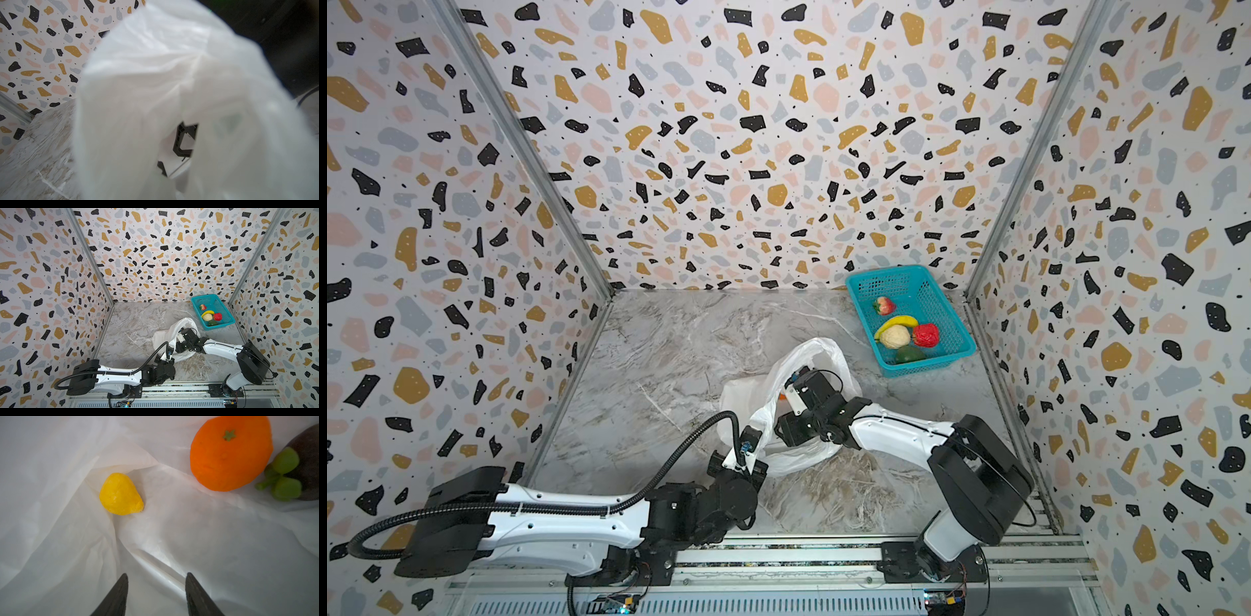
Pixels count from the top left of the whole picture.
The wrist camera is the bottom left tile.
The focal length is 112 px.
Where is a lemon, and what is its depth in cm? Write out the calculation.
Position in the image: (121, 494)
Edges: (102, 505), (135, 488)
Span in pixels = sqrt((135 - 102)**2 + (505 - 488)**2) = 37 px
True span ~ 4.8 cm
Depth = focal length * true span / span in pixels = 112 * 4.8 / 37 = 14.5 cm
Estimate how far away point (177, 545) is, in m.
0.151
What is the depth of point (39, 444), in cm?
31.8
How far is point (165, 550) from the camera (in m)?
0.156
